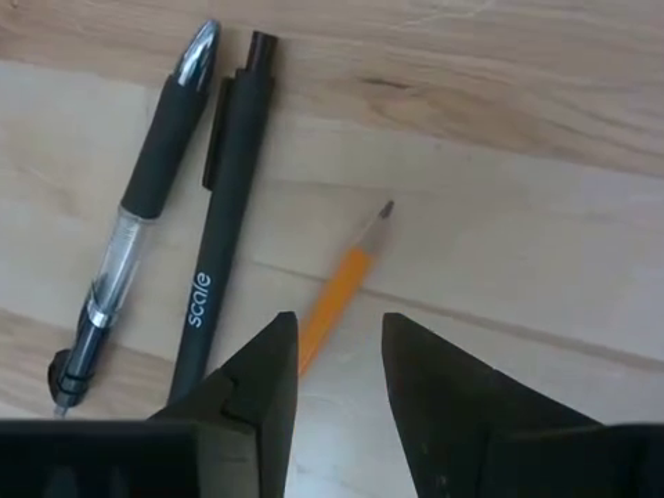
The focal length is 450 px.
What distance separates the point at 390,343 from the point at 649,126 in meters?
0.07

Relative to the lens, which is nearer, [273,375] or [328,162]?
[273,375]

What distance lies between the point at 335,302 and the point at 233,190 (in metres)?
0.04

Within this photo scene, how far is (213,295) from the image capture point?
130 mm

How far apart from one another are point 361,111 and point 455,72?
0.90 inches

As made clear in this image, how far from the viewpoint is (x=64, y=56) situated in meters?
0.12

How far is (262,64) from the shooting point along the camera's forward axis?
106 millimetres

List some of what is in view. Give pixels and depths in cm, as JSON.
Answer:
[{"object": "orange pencil", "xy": [342, 291], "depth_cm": 12.5}]

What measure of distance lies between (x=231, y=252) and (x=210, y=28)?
5.8 cm

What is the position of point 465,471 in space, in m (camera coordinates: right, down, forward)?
(0.019, 0.032, 0.067)

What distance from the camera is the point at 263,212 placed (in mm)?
125

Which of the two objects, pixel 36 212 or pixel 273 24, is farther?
pixel 36 212

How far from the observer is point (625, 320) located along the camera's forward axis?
118mm

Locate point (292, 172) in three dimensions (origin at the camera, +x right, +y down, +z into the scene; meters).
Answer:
(-0.011, -0.020, 0.120)

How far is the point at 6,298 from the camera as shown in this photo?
154 millimetres

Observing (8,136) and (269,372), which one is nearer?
(269,372)

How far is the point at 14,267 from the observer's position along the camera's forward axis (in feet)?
0.49

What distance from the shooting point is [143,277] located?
0.460 ft
